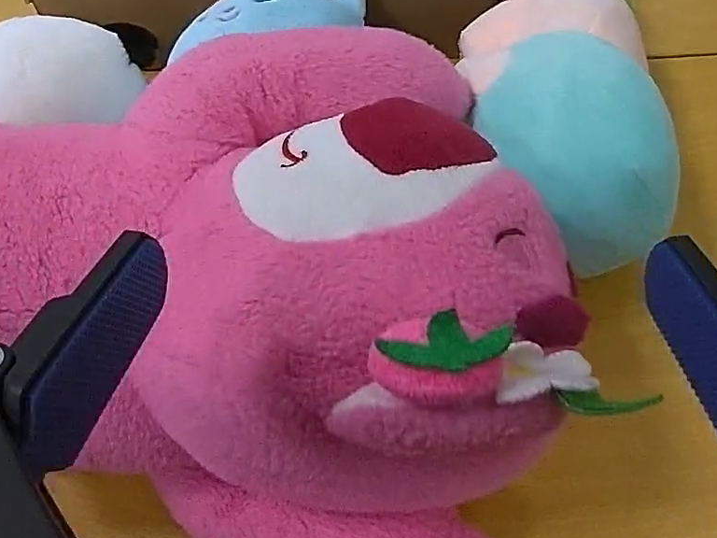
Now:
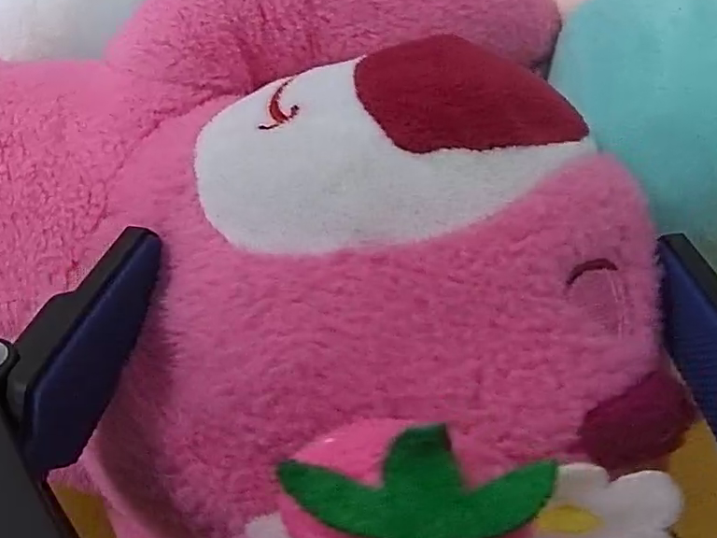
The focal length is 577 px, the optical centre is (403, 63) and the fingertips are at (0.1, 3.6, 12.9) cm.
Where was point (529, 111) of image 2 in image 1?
[460, 145]
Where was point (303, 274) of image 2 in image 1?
[339, 250]
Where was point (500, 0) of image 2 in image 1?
[430, 80]
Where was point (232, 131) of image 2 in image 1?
[259, 170]
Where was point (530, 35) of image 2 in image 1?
[452, 105]
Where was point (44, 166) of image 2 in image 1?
[102, 209]
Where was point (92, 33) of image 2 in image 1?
[85, 96]
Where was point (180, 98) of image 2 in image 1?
[209, 151]
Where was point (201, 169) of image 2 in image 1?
[241, 196]
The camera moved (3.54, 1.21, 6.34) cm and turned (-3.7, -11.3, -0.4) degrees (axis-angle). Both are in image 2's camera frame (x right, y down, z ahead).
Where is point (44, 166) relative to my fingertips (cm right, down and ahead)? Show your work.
Match in image 1: (102, 209)
Lens distortion: too large to triangulate
Estimated depth ~ 12.9 cm
Right of the camera ~ -9.5 cm
Down from the camera ~ 2.7 cm
From the fingertips = (right, down, depth) - fingertips = (-9.5, 2.7, 12.9) - (0.1, 3.6, 12.9) = (-9.6, -0.9, 0.0) cm
Between the fingers? no
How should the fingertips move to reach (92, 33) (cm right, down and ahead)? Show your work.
Match in image 1: (85, 96)
Lens distortion: large, but it mostly cancels out here
Without the rotation = (85, 96) rotated by (3.7, 11.3, 0.4) degrees = (221, 56)
Parallax in x = 221 - 92 = 129 px
Pixels from centre = 221 - 403 = -182 px
Depth = (focal length * move right - pixels from centre * move ahead) / parallax = (577 * 3.54 - (-182) * 6.34) / 129 = (2042.58 - (-1153.88)) / 129 = 3196.46 / 129 = 24.8 cm
Right of the camera ~ -15.0 cm
Down from the camera ~ -1.5 cm
From the fingertips = (right, down, depth) - fingertips = (-15.0, -1.5, 24.8) - (0.1, 3.6, 12.9) = (-15.1, -5.1, 11.9) cm
Between the fingers? no
